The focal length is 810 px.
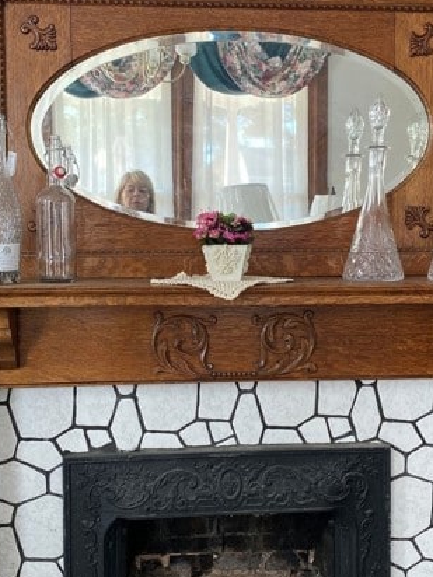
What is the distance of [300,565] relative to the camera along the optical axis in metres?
2.06

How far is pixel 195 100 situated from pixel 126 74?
16cm

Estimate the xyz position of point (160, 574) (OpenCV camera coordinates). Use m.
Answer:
(-0.14, 0.72, 2.03)

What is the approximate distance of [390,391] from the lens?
1919mm

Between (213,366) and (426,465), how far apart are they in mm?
578

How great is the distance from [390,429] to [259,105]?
2.69 ft

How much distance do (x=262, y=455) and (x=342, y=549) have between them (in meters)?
0.32

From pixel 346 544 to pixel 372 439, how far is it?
0.26m

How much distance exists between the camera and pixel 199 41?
1.82 meters

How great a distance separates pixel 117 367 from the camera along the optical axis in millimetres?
1844

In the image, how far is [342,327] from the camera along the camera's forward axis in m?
1.87

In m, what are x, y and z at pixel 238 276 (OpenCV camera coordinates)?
(0.05, -0.02, 1.70)

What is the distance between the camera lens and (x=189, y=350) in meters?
1.84

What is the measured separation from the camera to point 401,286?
1.70 metres

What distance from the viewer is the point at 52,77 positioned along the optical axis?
1.79 meters

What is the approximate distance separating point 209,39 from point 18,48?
16.4 inches

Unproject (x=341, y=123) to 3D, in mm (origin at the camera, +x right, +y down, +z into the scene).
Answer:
(285, -376, 1847)

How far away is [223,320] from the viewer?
72.7 inches
